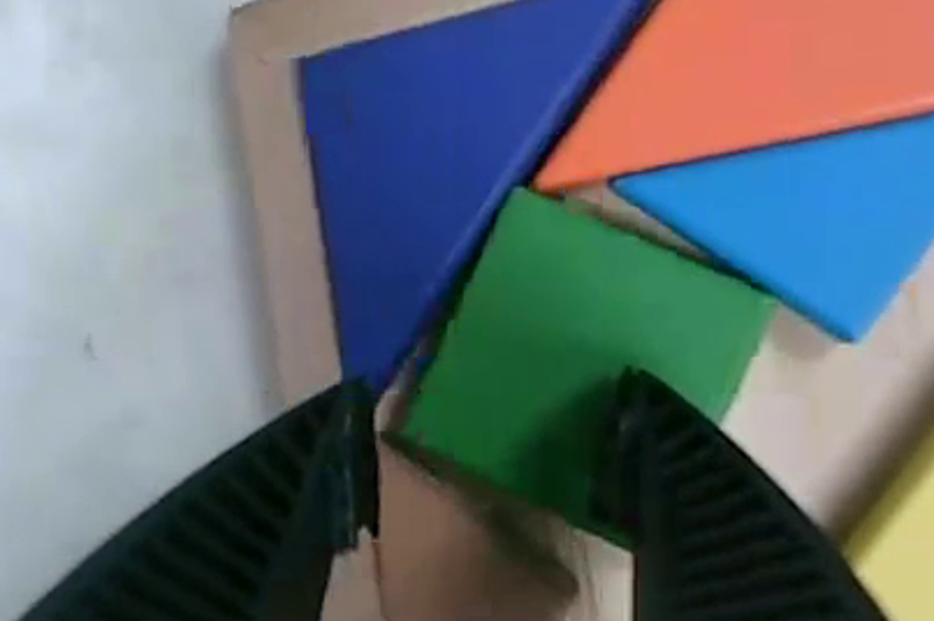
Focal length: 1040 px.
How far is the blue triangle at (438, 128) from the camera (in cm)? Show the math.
Physical size ≈ 3.5 cm
Endpoints: (327, 51), (519, 184)
Size in pixels = √((519 - 327)² + (184 - 51)²) = 234 px
Distance = focal length · physical size / size in pixels = 1040 · 3.5 / 234 = 15.6 cm
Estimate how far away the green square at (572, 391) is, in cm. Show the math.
Physical size ≈ 4.1 cm
Endpoints: (518, 505), (645, 240)
Size in pixels = √((645 - 518)² + (505 - 240)²) = 294 px
Distance = focal length · physical size / size in pixels = 1040 · 4.1 / 294 = 14.5 cm
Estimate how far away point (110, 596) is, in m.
0.09
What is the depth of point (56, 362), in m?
0.17
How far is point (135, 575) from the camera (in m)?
0.10
